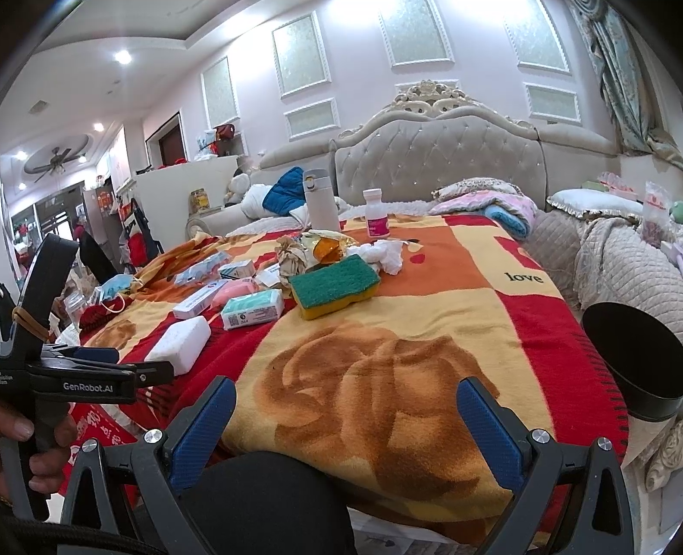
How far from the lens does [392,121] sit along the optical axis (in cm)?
162.9

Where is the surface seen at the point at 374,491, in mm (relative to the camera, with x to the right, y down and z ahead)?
(22, 139, 132)

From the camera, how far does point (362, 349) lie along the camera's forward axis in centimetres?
24.0

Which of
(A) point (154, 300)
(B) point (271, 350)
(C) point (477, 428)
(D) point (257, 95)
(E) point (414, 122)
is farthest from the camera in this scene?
(D) point (257, 95)

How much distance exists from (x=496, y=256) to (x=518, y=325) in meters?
0.199

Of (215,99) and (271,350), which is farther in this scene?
(215,99)

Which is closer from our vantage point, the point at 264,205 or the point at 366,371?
the point at 366,371

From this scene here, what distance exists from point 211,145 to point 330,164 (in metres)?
1.204

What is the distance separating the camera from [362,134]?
176.2 centimetres

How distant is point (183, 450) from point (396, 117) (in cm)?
202.0

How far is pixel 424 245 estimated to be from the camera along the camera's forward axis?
46.9 centimetres

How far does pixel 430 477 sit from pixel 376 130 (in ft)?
6.445

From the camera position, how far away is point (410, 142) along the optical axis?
60.98 inches

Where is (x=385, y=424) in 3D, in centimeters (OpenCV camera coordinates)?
(3.0, 9.8, 15.8)

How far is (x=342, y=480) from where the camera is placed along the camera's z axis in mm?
142

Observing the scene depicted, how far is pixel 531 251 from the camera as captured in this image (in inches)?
38.02

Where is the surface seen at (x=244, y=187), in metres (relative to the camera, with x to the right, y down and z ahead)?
(-0.873, -0.833, 2.211)

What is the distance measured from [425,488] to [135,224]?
6.609ft

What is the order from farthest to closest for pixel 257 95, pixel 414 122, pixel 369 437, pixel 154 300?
pixel 257 95, pixel 414 122, pixel 154 300, pixel 369 437

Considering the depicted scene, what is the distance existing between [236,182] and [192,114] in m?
1.329

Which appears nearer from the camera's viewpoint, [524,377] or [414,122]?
[524,377]

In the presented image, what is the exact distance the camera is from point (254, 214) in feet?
6.817

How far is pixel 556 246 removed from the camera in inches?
35.95
